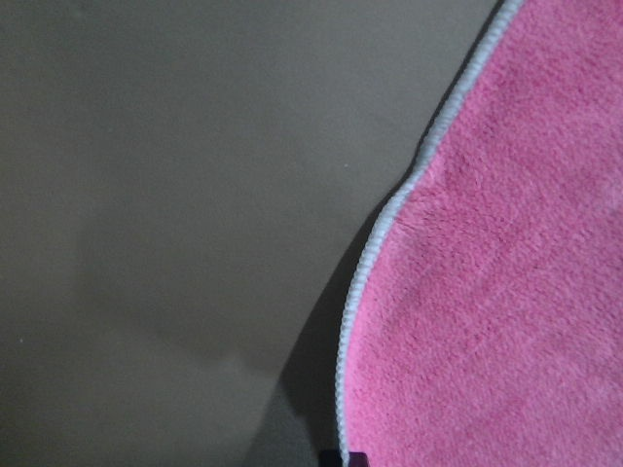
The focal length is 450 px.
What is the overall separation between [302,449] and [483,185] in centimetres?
12.9

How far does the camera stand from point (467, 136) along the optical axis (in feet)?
0.576

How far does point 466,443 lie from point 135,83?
0.193 meters

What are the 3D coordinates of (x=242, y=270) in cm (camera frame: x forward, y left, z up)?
(17.9, 2.7, -1.4)

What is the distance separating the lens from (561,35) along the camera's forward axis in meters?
0.177

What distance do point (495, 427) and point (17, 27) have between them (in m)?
0.243

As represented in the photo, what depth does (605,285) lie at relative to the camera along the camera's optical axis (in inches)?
7.17

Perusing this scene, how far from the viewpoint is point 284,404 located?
18.3 centimetres

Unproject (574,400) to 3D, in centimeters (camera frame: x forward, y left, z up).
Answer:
(18.5, -10.8, -6.8)

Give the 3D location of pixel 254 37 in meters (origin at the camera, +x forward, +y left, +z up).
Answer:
(0.172, 0.022, 0.076)

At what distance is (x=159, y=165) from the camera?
0.174m

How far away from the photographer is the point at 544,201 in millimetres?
178

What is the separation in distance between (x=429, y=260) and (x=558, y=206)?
2.17 inches

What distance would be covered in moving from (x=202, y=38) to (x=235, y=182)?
0.182ft

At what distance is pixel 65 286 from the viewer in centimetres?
17.6

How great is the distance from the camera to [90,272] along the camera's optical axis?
17.6 cm

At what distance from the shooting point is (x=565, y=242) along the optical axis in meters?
0.180

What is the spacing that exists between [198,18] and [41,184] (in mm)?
87
